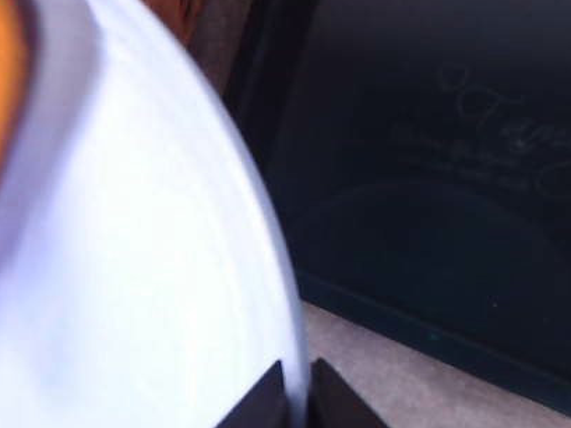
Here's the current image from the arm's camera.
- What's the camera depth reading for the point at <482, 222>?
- Approx. 0.221 m
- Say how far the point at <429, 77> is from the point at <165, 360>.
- Approx. 0.152 m
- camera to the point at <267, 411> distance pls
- Approx. 0.096 m
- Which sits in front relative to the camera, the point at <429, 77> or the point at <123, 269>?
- The point at <123, 269>
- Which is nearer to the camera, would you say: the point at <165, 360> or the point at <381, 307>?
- The point at <165, 360>
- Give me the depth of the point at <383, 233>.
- Approx. 0.241 m
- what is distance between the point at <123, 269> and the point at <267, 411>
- Approx. 0.069 m
